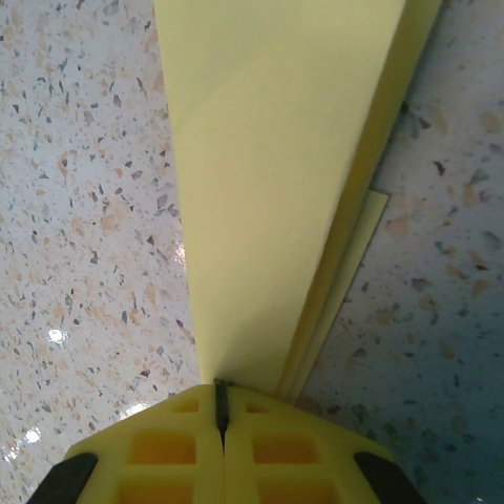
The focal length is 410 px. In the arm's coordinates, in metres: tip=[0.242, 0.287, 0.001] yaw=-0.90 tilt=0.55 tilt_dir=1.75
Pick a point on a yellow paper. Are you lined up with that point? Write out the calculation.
Yellow paper: pixel (273, 81)
Going straight down, the gripper lands at: (228, 406)
Gap right in the image: about 0.011 m
Gap up in the image: about 0.068 m
Image right, in the arm's axes = (cos(yaw), sin(yaw)) = (cos(-0.90), sin(-0.90)) = (0.622, -0.783)
Image up, in the arm's axes = (-sin(yaw), cos(yaw)) = (0.783, 0.622)
Move = gap right * image right + gap up * image up = 0.011 * (0.622, -0.783) + 0.068 * (0.783, 0.622) = (0.060, 0.034) m
New position = tip + move = (0.242, 0.287) + (0.060, 0.034) = (0.302, 0.321) m
Distance to move = sqrt(0.060^2 + 0.034^2) = 0.069 m
Lined up (within 0.02 m)? 0.069 >= 0.02, so no
